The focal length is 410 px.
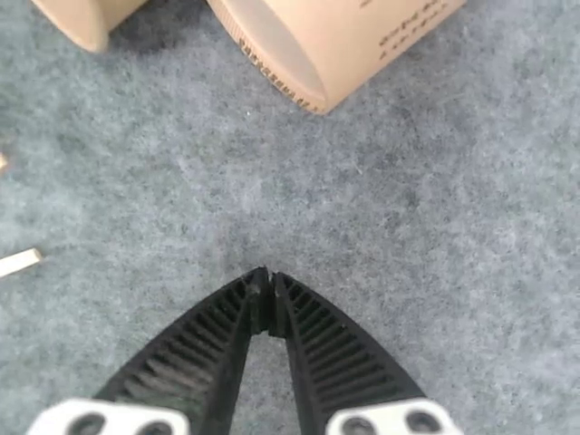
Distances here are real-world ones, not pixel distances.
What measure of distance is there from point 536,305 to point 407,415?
0.104 meters

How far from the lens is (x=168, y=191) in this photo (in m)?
0.130

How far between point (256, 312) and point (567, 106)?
14.6 centimetres

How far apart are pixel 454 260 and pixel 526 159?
49 mm

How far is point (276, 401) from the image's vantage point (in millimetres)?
131

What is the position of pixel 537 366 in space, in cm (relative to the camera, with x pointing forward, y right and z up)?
(15.2, 8.8, -5.5)

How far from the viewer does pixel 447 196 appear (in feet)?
0.489

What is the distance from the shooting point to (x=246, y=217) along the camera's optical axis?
0.135m

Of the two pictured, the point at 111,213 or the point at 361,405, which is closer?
the point at 361,405

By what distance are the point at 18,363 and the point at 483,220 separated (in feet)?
0.523

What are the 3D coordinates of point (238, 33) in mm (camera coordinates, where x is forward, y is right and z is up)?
(135, -20, 60)

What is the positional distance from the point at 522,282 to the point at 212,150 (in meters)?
0.122

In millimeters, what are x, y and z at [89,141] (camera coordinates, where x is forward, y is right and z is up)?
(127, -65, 24)

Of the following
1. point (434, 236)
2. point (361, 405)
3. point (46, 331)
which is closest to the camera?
point (361, 405)

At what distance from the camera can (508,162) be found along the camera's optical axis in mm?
155

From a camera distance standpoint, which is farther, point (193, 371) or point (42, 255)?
point (42, 255)

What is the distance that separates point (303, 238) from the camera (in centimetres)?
13.8

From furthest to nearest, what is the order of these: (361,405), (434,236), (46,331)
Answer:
(434,236) → (46,331) → (361,405)

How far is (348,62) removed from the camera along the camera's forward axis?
0.101 m

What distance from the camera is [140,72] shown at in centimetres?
13.2

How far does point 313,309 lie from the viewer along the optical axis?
113 mm

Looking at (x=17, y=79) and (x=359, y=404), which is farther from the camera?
(x=17, y=79)

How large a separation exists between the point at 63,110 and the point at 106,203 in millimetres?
32
